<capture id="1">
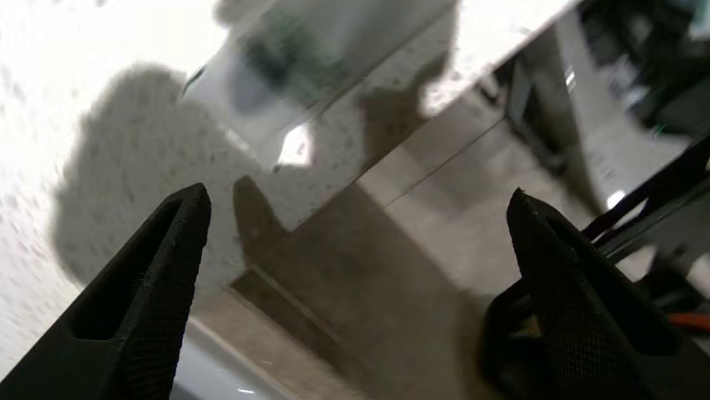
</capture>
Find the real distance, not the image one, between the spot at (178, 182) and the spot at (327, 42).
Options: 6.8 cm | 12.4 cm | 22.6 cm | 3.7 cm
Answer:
6.8 cm
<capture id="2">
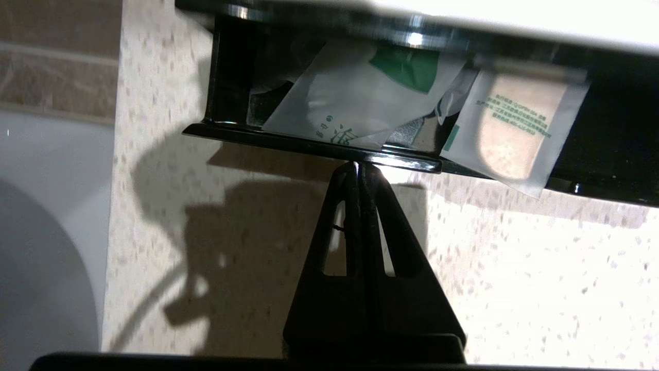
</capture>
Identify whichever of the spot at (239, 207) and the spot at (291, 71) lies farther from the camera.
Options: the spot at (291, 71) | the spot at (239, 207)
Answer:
the spot at (239, 207)
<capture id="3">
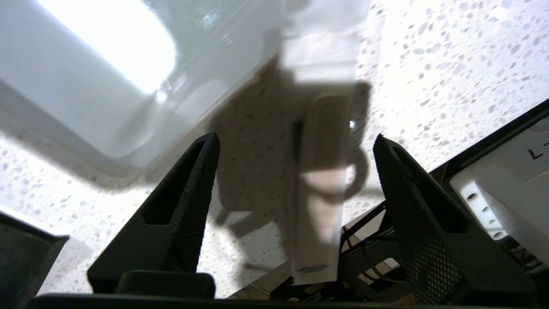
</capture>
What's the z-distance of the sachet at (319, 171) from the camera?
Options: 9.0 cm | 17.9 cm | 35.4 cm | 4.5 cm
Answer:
17.9 cm
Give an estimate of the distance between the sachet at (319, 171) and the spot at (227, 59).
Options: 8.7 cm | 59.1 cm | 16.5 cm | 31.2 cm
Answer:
8.7 cm
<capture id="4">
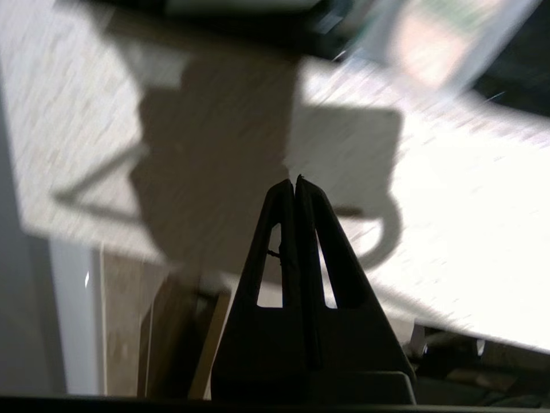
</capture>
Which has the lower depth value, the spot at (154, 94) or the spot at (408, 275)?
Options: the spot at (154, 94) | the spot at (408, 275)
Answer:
the spot at (154, 94)
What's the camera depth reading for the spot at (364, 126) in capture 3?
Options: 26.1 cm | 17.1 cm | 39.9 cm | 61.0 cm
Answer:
17.1 cm
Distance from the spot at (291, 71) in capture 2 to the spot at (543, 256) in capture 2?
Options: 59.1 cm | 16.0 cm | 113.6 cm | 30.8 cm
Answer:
16.0 cm
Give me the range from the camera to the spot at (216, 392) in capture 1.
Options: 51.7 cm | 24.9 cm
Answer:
51.7 cm
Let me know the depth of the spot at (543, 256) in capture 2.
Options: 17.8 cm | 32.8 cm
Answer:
17.8 cm
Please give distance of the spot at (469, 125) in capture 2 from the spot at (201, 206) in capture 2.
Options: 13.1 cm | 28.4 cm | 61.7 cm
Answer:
13.1 cm
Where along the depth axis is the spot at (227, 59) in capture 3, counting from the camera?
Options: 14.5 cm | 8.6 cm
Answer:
14.5 cm
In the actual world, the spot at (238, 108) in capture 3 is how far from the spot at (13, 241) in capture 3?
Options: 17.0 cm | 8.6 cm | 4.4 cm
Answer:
17.0 cm
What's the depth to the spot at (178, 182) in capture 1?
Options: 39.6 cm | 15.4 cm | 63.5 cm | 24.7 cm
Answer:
15.4 cm
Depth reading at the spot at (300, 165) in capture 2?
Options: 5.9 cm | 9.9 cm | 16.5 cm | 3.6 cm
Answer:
16.5 cm
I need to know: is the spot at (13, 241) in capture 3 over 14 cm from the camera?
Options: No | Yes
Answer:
Yes
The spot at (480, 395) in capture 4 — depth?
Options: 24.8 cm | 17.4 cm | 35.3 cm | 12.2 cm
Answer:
35.3 cm
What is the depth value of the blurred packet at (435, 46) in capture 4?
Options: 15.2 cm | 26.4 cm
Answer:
15.2 cm
